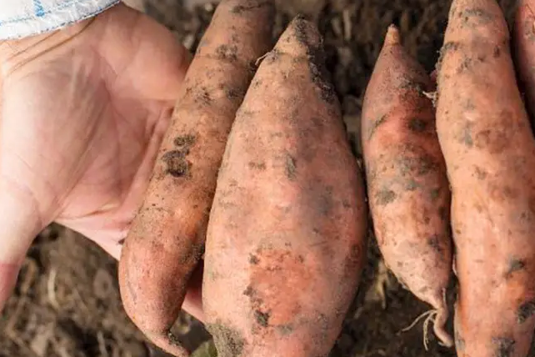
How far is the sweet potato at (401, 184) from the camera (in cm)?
37.3
